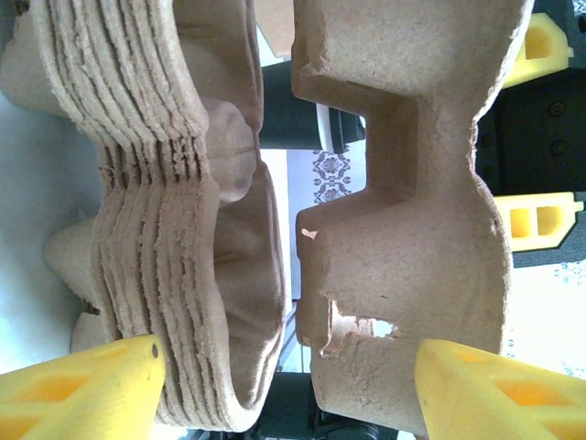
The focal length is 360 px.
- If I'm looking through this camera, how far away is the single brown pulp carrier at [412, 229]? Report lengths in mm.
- About 95 millimetres.
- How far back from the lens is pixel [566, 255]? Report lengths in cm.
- That's 13.0 centimetres.
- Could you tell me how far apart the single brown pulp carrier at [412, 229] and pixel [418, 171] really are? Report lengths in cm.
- Roughly 1.6 centimetres in a straight line.
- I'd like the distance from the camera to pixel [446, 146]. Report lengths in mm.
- It's 94 millimetres away.
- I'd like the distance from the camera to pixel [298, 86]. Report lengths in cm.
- About 10.8 centimetres.
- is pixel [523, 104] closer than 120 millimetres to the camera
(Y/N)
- N
